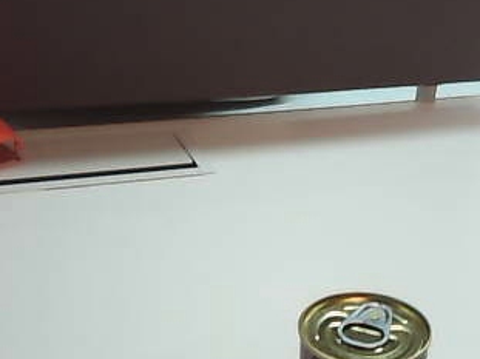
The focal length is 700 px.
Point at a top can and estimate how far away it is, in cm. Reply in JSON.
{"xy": [368, 333], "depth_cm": 28.5}
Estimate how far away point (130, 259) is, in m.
0.472
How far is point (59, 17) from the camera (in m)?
0.631
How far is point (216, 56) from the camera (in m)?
0.703
